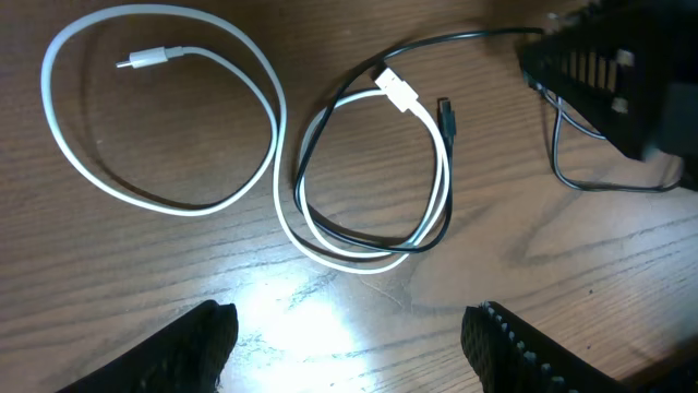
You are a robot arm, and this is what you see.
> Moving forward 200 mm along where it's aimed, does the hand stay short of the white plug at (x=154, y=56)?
No.
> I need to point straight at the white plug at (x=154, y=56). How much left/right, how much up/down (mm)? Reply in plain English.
The offset is 100 mm to the left and 58 mm up.
